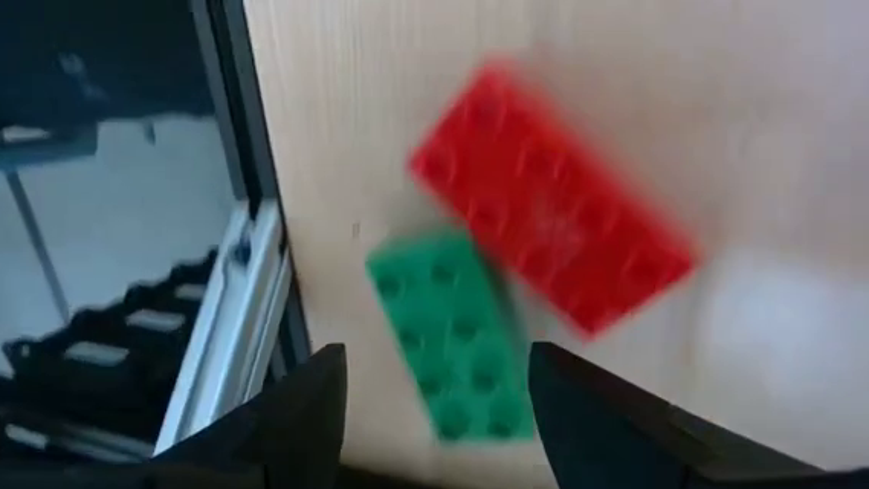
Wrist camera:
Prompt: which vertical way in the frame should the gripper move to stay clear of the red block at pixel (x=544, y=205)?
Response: down

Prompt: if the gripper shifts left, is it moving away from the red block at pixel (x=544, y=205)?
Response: yes

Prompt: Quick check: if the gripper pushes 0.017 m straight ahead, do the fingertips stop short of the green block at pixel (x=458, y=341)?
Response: yes

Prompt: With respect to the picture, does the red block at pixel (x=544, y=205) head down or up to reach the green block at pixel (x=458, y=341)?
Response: down

